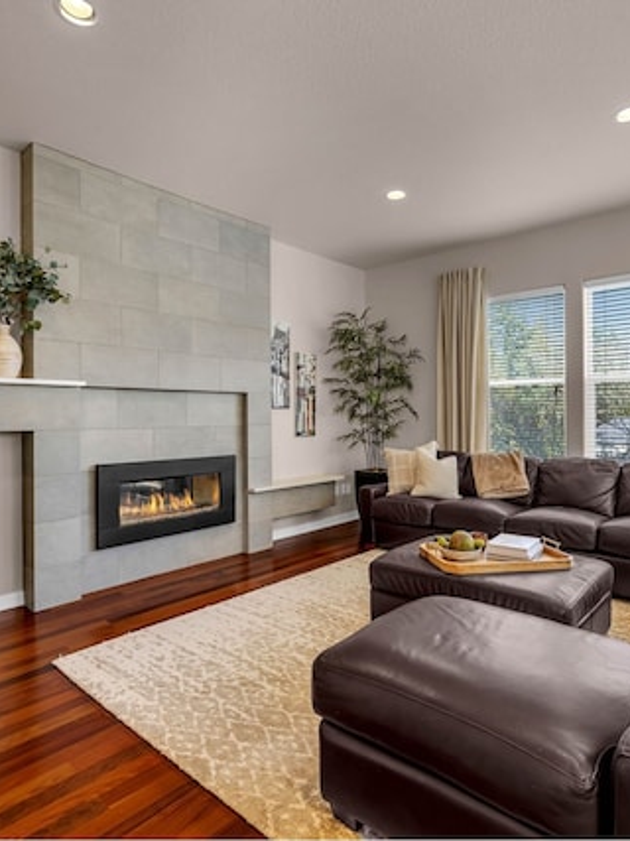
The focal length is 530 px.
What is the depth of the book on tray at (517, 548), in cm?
259.8
